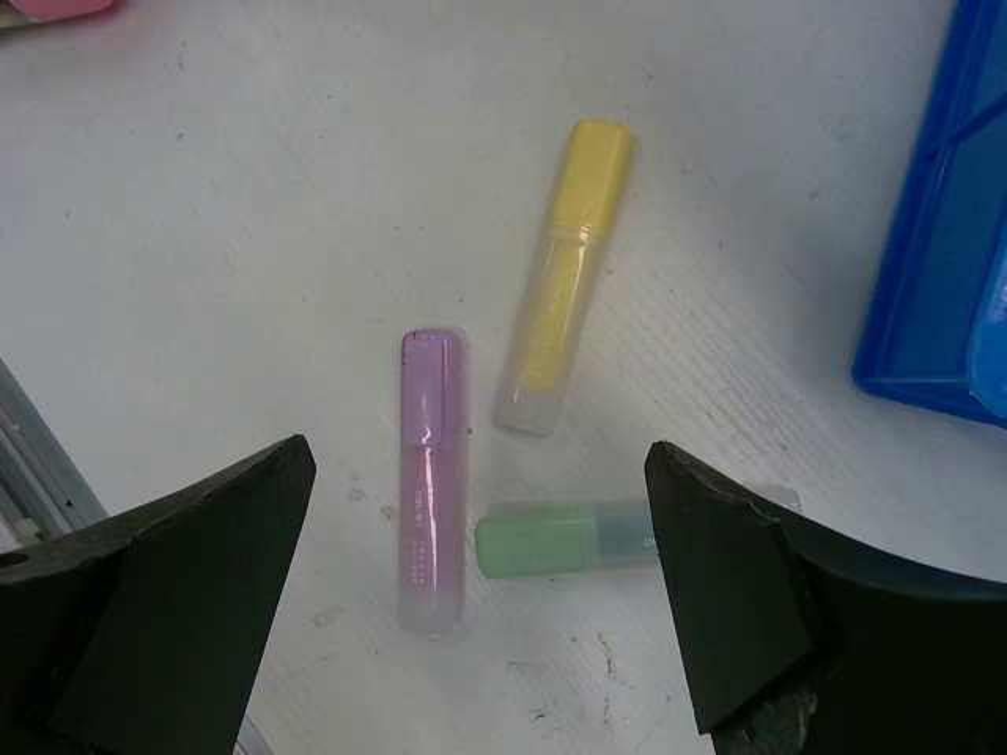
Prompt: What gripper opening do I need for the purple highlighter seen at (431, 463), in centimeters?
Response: 2.5

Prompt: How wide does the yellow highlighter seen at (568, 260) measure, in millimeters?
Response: 23

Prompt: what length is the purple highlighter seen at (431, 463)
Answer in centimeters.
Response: 11.8

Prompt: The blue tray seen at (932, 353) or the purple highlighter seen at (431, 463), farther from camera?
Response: purple highlighter

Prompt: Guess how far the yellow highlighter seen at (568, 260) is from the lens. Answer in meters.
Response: 0.226

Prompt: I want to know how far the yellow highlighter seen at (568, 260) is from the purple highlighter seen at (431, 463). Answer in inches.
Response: 3.6

